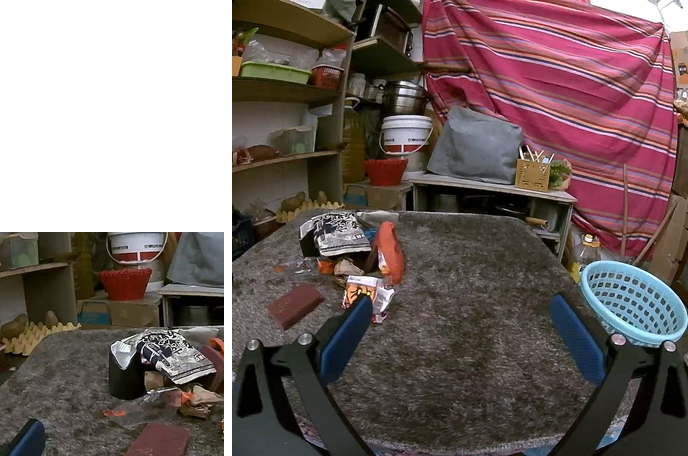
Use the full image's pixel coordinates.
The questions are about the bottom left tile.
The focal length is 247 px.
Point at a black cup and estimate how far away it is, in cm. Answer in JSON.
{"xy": [123, 377], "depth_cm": 34.2}
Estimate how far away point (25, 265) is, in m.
0.739
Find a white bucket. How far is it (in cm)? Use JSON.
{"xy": [136, 237], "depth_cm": 108.3}
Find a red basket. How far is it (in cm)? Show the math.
Pixel: (125, 284)
Edge pixels: (102, 284), (147, 284)
Span in pixels = 147 − 102 = 45 px
Real span ≈ 19.1 cm
Depth = focal length × real span ÷ span in pixels = 247 × 19.1 ÷ 45 = 104.8 cm
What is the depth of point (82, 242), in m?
1.046
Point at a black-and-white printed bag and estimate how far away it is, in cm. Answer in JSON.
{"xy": [172, 353], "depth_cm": 34.8}
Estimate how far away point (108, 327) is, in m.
0.980
